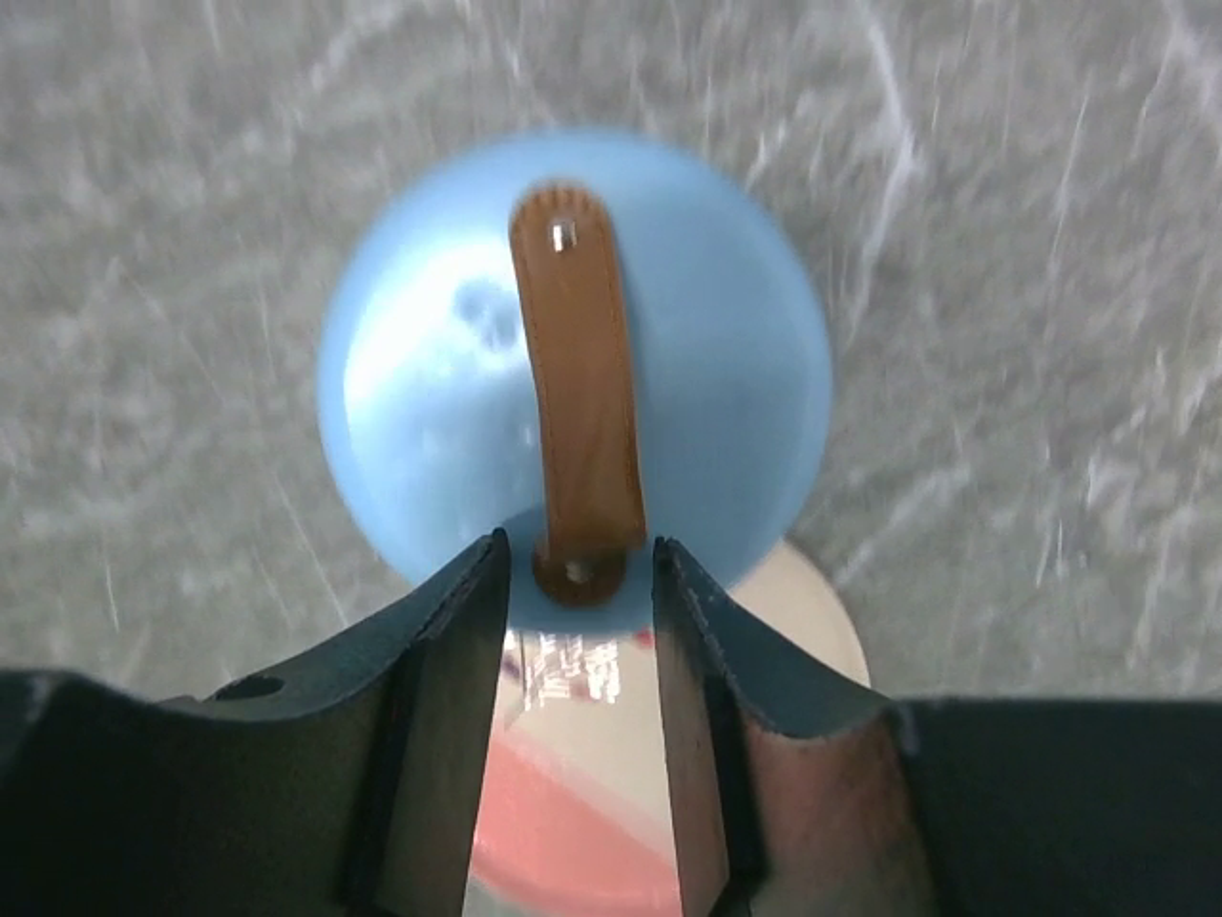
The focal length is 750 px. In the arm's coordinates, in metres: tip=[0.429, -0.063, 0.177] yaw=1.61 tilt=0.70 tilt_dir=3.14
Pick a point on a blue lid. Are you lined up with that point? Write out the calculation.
Blue lid: at (426, 386)
Spot straight below the gripper: (578, 552)
Offset right in the image ≈ -0.030 m
Offset up in the image ≈ 0.032 m
Image right, in the arm's axes = (cos(yaw), sin(yaw)) = (cos(1.61), sin(1.61)) = (-0.039, 0.999)
Image up, in the arm's axes = (-sin(yaw), cos(yaw)) = (-0.999, -0.039)
Move = offset right × image right + offset up × image up = -0.030 × (-0.039, 0.999) + 0.032 × (-0.999, -0.039) = (-0.031, -0.031) m
New position = tip + move = (0.429, -0.063) + (-0.031, -0.031) = (0.398, -0.094) m
Length of the move = √((-0.031)² + (-0.031)²) = 0.044 m
Lined up (within 0.02 m)? 0.044 ≥ 0.02, so no
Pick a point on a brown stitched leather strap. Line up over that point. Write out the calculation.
Brown stitched leather strap: at (562, 237)
Spot straight below the gripper: (578, 552)
Offset right in the image ≈ -0.003 m
Offset up in the image ≈ 0.060 m
Image right, in the arm's axes = (cos(yaw), sin(yaw)) = (cos(1.61), sin(1.61)) = (-0.039, 0.999)
Image up, in the arm's axes = (-sin(yaw), cos(yaw)) = (-0.999, -0.039)
Move = offset right × image right + offset up × image up = -0.003 × (-0.039, 0.999) + 0.060 × (-0.999, -0.039) = (-0.060, -0.005) m
New position = tip + move = (0.429, -0.063) + (-0.060, -0.005) = (0.369, -0.068) m
Length of the move = √((-0.060)² + (-0.005)²) = 0.060 m
Lined up to begin with (within 0.02 m)? 0.060 ≥ 0.02, so no
